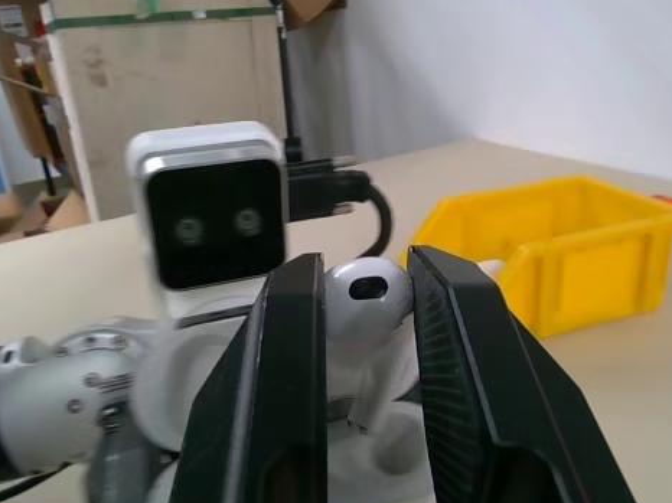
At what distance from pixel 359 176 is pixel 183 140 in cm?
6.2

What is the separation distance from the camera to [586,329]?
16.13 inches

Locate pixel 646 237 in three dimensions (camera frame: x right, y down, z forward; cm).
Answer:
(21.9, -1.0, 39.5)

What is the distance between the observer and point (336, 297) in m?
0.095

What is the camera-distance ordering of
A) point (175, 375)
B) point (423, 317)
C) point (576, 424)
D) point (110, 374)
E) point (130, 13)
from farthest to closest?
point (130, 13) → point (110, 374) → point (175, 375) → point (423, 317) → point (576, 424)

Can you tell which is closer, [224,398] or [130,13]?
[224,398]

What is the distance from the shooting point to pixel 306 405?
61 mm

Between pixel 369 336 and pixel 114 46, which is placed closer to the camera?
pixel 369 336

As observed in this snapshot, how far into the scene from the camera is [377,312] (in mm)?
95

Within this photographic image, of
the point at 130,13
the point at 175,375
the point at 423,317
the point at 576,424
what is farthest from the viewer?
the point at 130,13

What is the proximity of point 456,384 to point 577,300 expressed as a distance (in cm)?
36.2

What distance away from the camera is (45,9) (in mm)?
1014

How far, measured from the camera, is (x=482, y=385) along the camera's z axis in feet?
0.208

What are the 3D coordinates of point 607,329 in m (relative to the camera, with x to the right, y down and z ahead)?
(0.205, 0.059, 0.423)

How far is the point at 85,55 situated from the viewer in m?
1.004

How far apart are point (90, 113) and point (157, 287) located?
0.990 metres

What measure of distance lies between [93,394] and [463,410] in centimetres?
19.0

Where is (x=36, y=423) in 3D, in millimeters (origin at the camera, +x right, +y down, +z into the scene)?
(-114, 66, 215)

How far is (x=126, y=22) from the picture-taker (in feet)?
3.353

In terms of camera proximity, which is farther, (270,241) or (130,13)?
(130,13)

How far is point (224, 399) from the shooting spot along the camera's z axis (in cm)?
6.4

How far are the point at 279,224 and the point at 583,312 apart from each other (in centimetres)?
29.9
